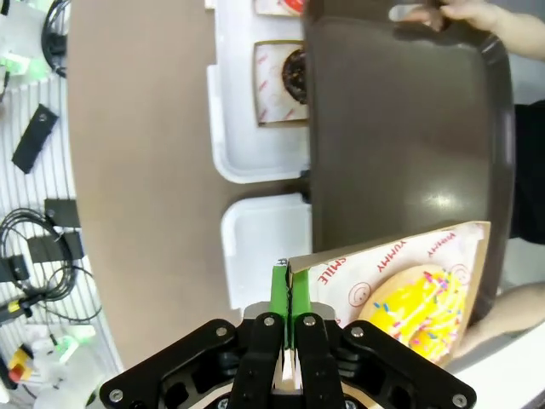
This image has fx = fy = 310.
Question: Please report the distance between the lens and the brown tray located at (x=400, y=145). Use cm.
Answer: 30.2

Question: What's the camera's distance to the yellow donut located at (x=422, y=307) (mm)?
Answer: 163

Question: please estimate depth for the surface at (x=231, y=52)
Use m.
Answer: 0.426

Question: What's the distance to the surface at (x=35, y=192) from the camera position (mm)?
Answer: 551

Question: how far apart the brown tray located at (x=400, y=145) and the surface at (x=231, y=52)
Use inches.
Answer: 11.4

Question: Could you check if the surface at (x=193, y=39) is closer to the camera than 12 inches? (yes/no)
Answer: no

